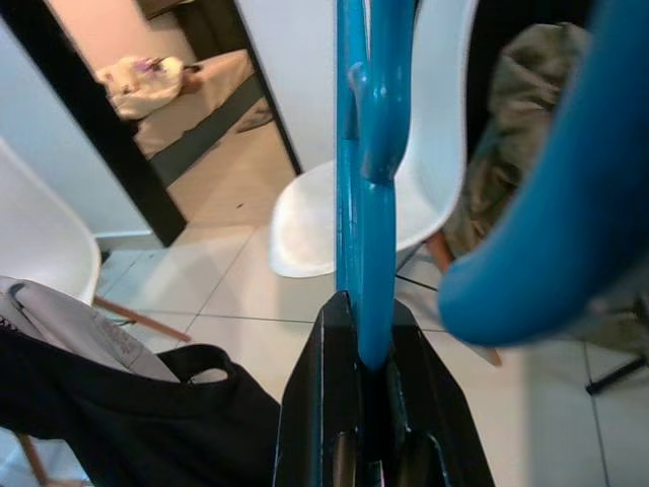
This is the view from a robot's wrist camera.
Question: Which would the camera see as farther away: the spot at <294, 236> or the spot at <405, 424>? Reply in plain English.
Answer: The spot at <294, 236> is farther.

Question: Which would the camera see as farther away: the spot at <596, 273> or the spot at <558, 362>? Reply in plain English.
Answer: The spot at <558, 362> is farther.

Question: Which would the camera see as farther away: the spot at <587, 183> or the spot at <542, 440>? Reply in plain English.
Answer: The spot at <542, 440> is farther.

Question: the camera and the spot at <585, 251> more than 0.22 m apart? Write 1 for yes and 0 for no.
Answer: 0

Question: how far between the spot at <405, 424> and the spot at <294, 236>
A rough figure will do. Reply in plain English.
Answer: That's roughly 0.80 m.

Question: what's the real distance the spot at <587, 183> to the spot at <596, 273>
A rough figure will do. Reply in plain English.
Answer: Estimated: 0.02 m.

